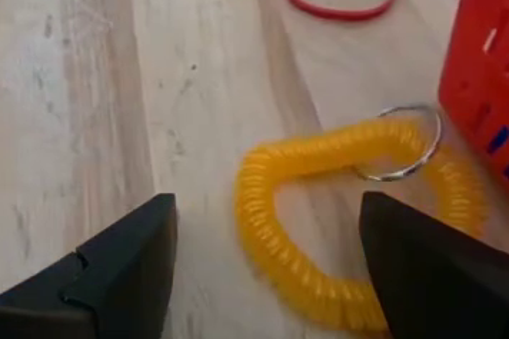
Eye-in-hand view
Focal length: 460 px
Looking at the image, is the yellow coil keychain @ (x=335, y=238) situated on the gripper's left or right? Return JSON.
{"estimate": "right"}
